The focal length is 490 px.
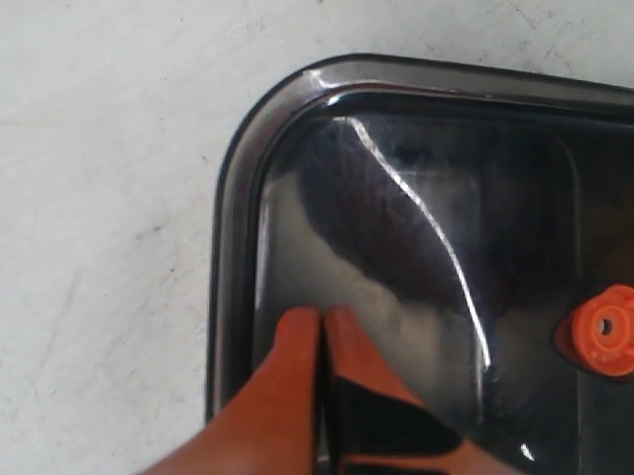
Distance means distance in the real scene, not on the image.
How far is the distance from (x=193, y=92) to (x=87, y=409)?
0.385 ft

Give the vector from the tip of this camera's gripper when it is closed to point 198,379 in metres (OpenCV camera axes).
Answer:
(-0.044, 0.028, 0.059)

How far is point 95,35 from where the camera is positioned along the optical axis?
17.2cm

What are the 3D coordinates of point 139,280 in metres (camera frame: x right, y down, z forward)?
(-0.063, 0.023, 0.174)

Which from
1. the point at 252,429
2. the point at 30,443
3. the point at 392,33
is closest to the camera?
the point at 252,429

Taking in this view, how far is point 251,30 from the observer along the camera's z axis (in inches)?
7.40

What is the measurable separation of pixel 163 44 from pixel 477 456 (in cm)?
16.8

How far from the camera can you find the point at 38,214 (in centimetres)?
16.6

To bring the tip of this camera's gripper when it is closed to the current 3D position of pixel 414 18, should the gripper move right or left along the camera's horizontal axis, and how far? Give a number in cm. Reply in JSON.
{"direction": "right", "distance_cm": 4.0}

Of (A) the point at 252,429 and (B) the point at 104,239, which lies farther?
(B) the point at 104,239

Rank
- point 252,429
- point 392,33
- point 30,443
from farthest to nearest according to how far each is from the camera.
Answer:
point 392,33 > point 30,443 > point 252,429

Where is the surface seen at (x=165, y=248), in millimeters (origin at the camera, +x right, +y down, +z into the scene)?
(-54, 12, 177)

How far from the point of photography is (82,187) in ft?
0.557

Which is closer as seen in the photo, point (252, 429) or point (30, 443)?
point (252, 429)

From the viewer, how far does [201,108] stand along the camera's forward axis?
0.597 feet

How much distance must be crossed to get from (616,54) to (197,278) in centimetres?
22.3

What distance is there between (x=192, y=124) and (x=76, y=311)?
77 mm

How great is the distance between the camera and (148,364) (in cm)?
17.4

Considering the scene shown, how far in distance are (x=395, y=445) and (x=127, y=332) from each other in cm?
13.3

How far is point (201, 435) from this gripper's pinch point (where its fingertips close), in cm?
5.6

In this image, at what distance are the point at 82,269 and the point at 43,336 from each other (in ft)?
0.082

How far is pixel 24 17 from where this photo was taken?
166 mm

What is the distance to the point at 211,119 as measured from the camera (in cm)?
18.3

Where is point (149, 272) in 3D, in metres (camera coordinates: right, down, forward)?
(-0.059, 0.020, 0.175)

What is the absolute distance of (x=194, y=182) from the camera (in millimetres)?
181

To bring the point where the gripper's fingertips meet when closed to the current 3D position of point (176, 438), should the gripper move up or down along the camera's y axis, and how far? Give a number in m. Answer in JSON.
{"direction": "down", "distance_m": 0.048}

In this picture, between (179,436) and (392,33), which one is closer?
(179,436)
